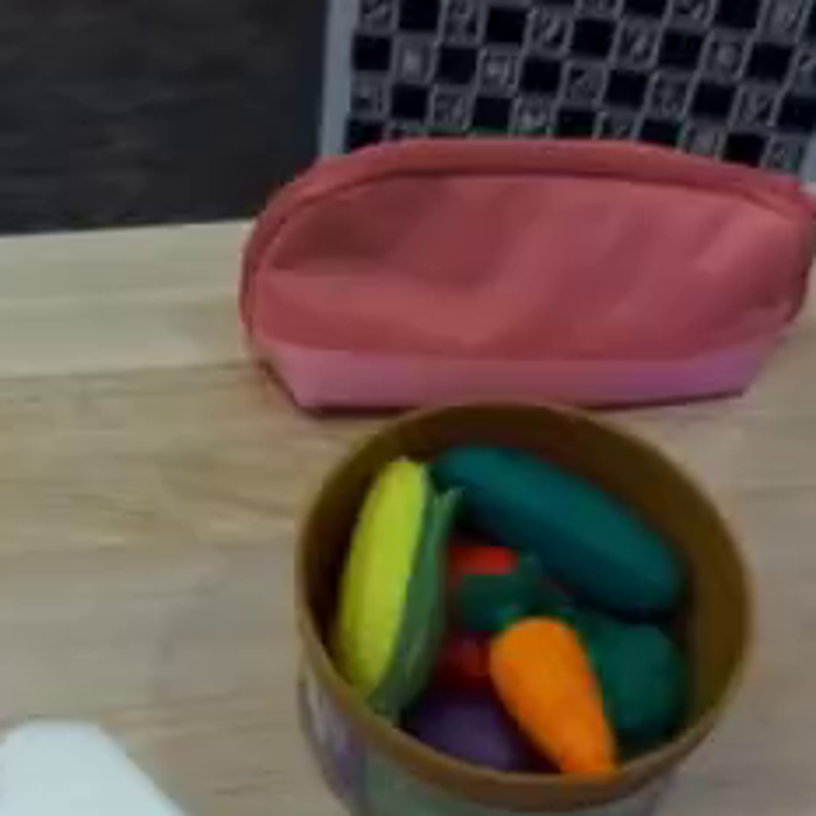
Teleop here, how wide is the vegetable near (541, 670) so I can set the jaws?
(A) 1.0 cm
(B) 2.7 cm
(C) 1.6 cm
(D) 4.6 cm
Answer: B
